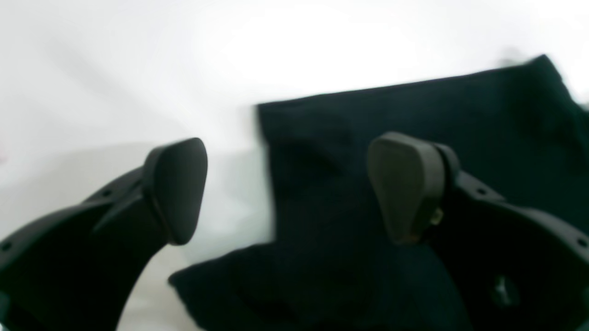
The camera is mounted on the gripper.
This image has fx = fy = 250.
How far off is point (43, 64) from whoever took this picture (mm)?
128 mm.

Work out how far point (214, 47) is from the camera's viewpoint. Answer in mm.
130 mm.

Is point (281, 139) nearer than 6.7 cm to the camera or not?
No.

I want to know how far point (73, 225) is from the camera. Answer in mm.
53 mm.

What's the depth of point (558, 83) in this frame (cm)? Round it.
13 cm.

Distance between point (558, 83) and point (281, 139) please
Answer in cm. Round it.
15 cm.

